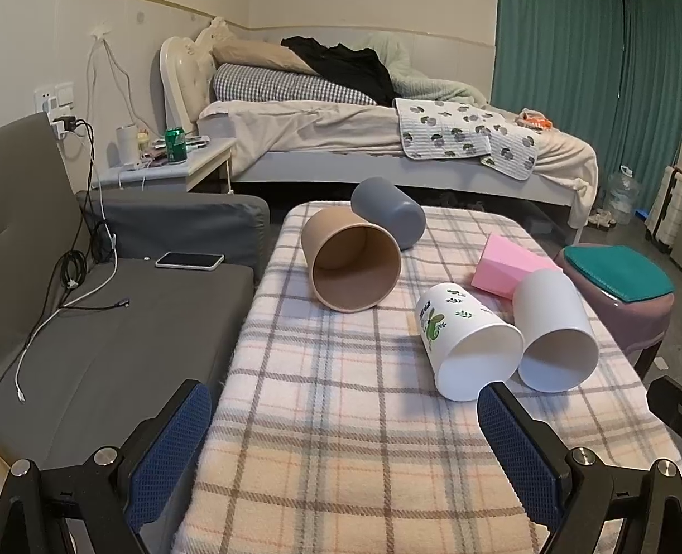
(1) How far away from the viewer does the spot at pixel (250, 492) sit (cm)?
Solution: 17.5 centimetres, roughly.
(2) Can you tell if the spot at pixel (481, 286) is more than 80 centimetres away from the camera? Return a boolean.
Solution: false
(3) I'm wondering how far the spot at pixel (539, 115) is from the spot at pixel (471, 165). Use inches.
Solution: About 27.9 inches, straight-line.
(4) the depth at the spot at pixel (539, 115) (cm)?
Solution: Approximately 156.2 centimetres.
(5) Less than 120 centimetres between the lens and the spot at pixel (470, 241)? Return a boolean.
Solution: true
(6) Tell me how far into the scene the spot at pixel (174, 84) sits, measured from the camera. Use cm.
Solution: I'd estimate 118.7 centimetres.
